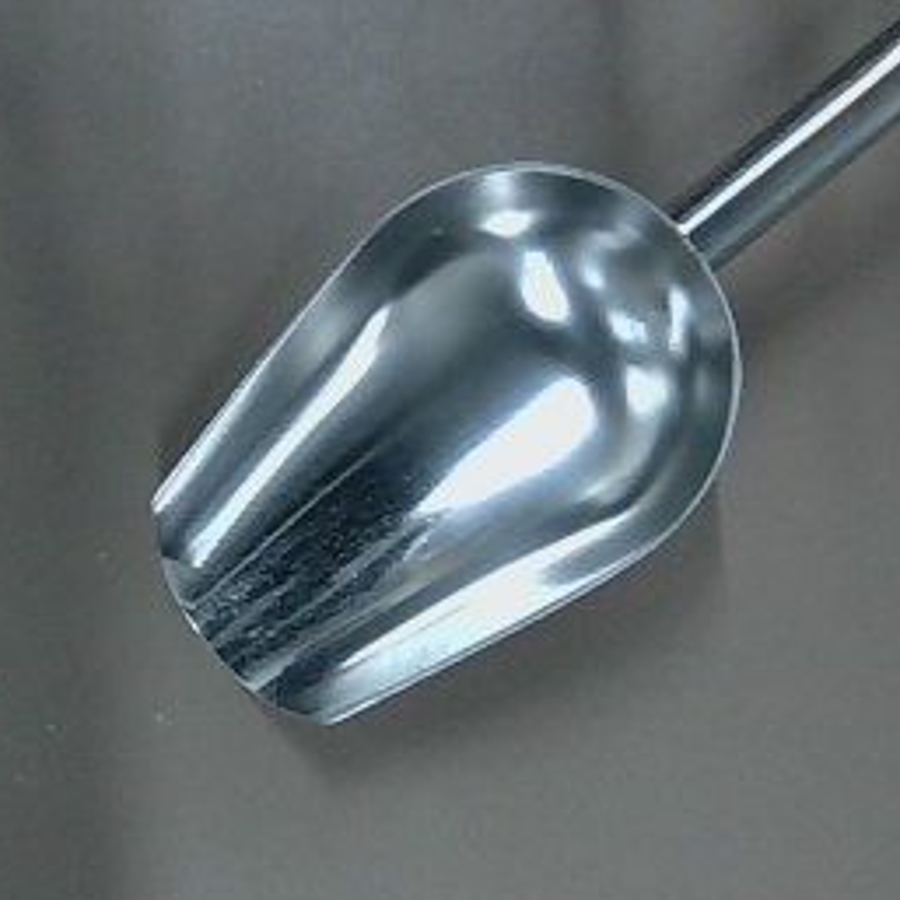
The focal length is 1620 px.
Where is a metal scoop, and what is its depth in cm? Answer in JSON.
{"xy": [488, 418], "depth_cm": 38.5}
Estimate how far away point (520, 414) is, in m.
0.385
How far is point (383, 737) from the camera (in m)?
0.404
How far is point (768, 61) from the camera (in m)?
0.412
